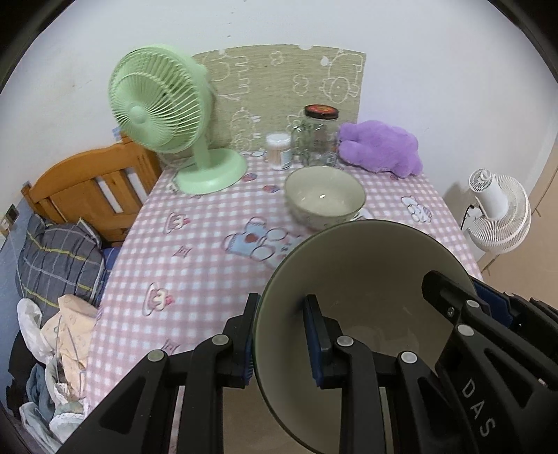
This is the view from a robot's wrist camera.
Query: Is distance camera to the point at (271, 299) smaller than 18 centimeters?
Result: yes
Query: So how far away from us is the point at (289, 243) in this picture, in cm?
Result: 34.0
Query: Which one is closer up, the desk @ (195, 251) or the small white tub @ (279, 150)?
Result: desk
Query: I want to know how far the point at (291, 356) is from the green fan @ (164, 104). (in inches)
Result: 13.2
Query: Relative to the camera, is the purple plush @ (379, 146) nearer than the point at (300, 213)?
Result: no
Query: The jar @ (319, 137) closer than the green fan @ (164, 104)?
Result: no
